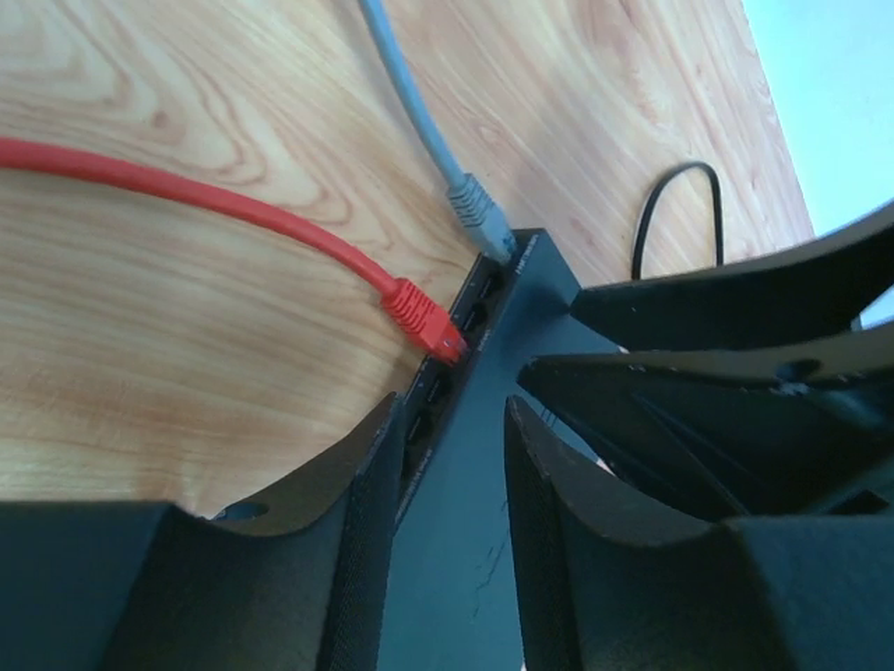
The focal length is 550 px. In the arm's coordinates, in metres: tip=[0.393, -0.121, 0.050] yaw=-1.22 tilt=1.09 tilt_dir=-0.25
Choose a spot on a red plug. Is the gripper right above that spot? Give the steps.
Red plug: at (421, 318)
Where the gripper would land: (363, 399)
Error right in the image: about 0.011 m
Error up in the image: about 0.026 m
Image right, in the arm's axes = (cos(yaw), sin(yaw)) = (cos(-1.22), sin(-1.22)) = (0.344, -0.939)
Image up, in the arm's axes = (-sin(yaw), cos(yaw)) = (0.939, 0.344)
Move = error right * image right + error up * image up = 0.011 * (0.344, -0.939) + 0.026 * (0.939, 0.344) = (0.028, -0.001) m
New position = tip + move = (0.393, -0.121) + (0.028, -0.001) = (0.421, -0.122) m
Length of the move = sqrt(0.028^2 + (-0.001)^2) = 0.028 m
Lined up (within 0.02 m)? 0.028 >= 0.02, so no
